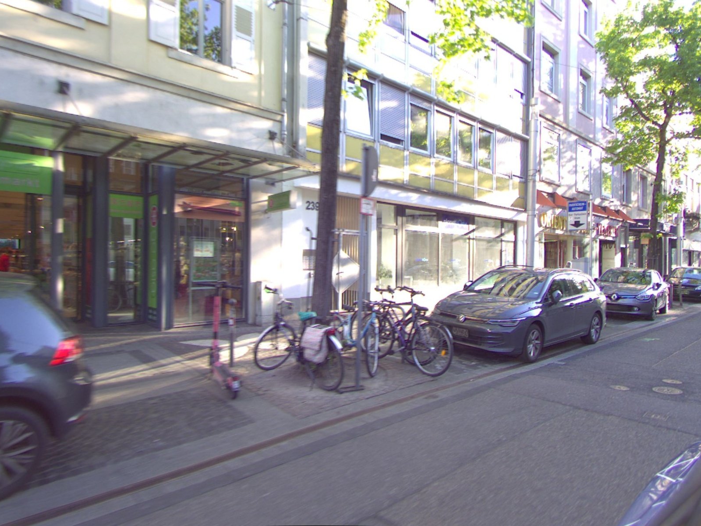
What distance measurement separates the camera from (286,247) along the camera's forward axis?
32.3 ft

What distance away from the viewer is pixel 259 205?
374 inches

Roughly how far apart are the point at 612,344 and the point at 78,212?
1104 cm

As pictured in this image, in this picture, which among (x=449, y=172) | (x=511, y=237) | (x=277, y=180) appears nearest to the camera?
(x=277, y=180)

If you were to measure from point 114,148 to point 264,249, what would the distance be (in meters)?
3.71

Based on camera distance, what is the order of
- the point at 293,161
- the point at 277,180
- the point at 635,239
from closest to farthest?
the point at 293,161
the point at 277,180
the point at 635,239

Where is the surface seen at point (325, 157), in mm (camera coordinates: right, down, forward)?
(-334, -1330, 5659)

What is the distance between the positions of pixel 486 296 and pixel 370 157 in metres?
3.70

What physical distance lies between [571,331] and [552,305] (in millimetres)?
905

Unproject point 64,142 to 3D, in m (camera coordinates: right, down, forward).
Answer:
(-4.85, -1.96, 7.02)

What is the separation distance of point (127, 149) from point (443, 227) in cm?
1030

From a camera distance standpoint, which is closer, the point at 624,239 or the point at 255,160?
the point at 255,160

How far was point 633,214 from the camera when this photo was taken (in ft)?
87.3

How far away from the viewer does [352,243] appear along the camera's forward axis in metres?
12.7

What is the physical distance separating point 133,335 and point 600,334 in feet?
29.8

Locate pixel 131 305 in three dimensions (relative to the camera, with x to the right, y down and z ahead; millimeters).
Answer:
(-4458, 830, 8576)

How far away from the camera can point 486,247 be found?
19.8m

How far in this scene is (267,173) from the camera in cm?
960

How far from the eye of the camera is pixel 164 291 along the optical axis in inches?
320

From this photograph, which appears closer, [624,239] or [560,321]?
[560,321]

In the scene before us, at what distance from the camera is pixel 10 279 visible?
2.94 m

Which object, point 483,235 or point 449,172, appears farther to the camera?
point 483,235

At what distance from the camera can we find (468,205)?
14895 mm
